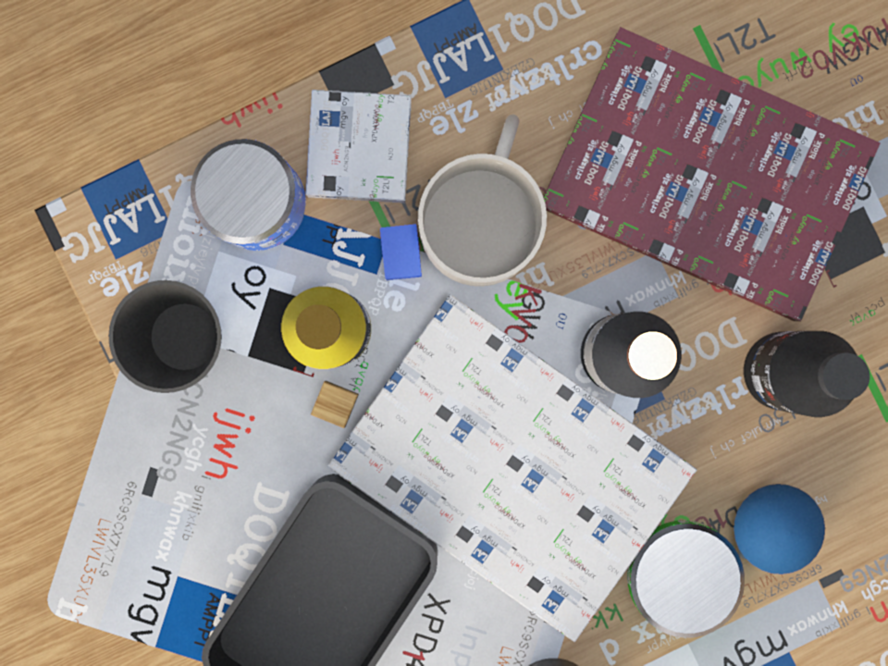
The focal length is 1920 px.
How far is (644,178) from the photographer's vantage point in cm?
142.7

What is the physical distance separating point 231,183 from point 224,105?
0.79 metres

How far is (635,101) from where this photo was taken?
4.684 ft

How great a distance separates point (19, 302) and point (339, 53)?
446 millimetres

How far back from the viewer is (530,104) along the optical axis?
1456mm

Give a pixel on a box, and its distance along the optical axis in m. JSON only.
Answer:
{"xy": [511, 467], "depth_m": 1.398}

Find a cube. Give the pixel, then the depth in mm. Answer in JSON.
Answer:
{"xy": [334, 404], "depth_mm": 1428}

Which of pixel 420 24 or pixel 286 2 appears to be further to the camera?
pixel 286 2

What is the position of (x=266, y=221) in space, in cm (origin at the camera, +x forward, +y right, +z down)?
(134.6, -12.4, -7.8)

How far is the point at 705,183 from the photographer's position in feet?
4.68

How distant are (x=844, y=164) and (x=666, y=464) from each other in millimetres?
262

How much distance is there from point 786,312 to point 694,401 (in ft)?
0.32

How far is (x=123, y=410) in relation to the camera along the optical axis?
1.46 metres

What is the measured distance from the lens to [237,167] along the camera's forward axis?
1.35 metres

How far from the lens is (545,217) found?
1353mm

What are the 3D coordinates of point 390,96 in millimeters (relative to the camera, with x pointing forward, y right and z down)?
(1428, -40, -176)

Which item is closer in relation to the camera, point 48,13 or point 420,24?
point 420,24

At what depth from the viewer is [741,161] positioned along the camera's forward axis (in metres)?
1.43

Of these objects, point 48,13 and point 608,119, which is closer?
point 608,119
